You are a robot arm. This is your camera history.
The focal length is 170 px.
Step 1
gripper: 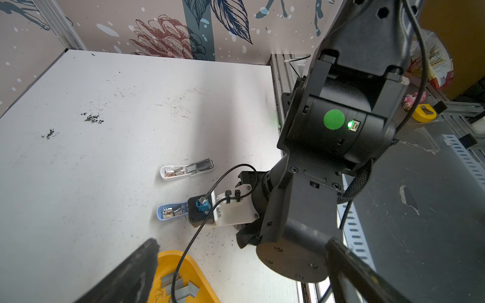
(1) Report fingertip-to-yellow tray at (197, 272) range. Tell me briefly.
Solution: Estimated at 18.8 cm.
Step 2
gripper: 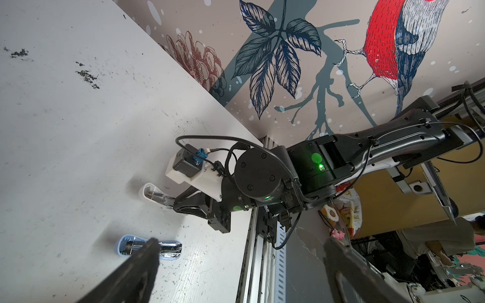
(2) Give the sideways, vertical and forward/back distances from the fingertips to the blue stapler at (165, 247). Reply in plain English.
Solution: 12.7 cm left, 18.6 cm down and 12.9 cm forward to reach the blue stapler at (165, 247).
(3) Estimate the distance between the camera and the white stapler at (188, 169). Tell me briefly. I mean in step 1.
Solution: About 37.1 cm.
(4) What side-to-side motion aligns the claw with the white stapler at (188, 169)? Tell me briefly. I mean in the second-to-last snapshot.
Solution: My estimate is 11.1 cm left.
